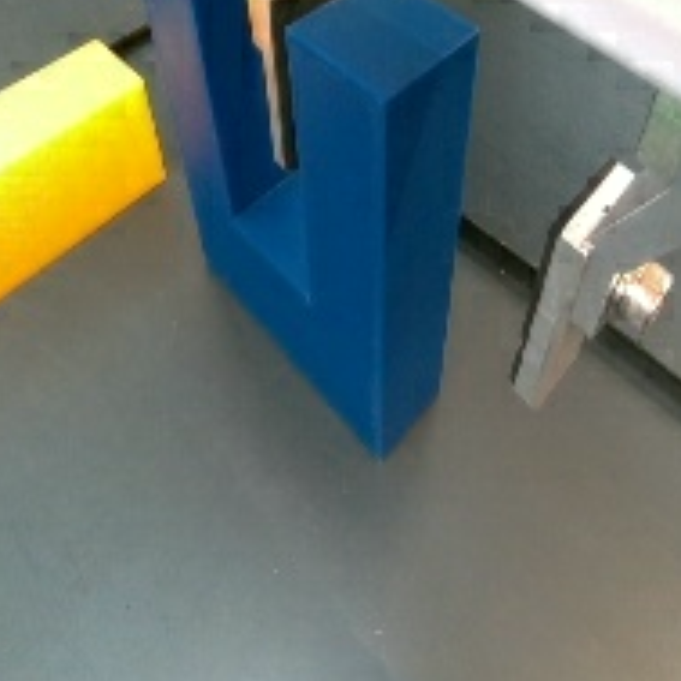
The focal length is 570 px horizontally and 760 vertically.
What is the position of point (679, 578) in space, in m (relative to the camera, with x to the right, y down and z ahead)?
(0.102, 0.054, 0.161)

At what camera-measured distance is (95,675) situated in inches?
6.17

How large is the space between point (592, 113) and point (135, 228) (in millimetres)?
187

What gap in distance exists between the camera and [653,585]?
161 millimetres

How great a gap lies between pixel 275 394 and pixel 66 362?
7.9 centimetres

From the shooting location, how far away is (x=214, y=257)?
22.3 cm

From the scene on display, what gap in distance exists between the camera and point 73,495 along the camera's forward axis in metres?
0.184

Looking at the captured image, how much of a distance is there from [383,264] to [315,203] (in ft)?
0.076

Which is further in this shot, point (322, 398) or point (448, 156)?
point (322, 398)

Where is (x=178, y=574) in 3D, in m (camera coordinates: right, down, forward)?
(-0.048, 0.052, 0.170)

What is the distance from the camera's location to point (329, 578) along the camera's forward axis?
16.7cm

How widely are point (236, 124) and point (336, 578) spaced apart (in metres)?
0.108

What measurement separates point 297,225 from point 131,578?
0.097m

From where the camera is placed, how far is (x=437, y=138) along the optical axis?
0.127 metres

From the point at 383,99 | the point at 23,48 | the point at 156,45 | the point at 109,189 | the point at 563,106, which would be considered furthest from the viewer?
the point at 23,48

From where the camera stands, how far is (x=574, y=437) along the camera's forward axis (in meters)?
0.187

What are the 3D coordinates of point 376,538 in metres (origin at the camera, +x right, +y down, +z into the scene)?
(0.011, 0.046, 0.173)

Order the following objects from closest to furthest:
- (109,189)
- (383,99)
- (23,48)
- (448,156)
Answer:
(383,99)
(448,156)
(109,189)
(23,48)

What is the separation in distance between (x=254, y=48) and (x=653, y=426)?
16.0 cm

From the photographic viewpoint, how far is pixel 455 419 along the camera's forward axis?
19.2 centimetres

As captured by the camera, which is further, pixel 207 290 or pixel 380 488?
pixel 207 290

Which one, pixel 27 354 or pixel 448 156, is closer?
pixel 448 156

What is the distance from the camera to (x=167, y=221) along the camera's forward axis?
248 millimetres
